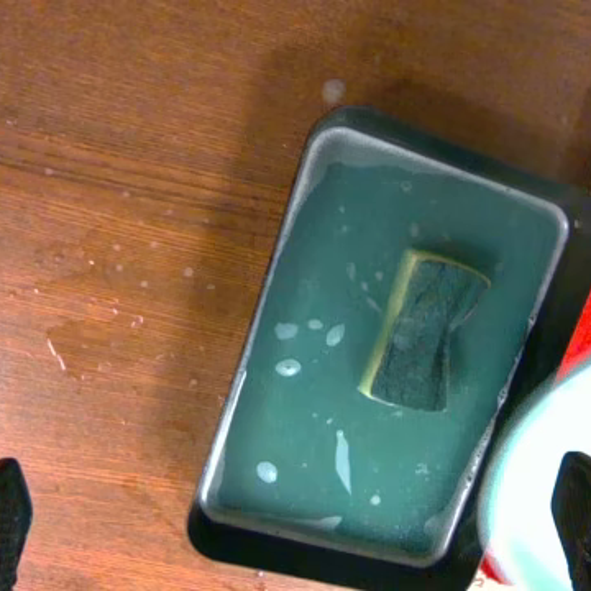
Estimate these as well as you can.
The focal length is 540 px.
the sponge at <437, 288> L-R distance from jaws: right: 8.6 centimeters
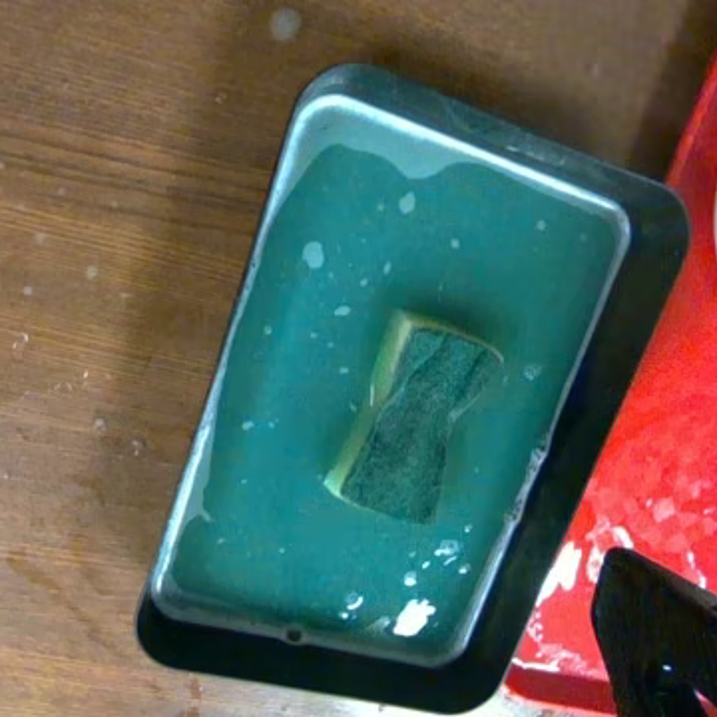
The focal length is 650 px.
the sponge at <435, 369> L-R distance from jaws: right: 7.1 centimeters
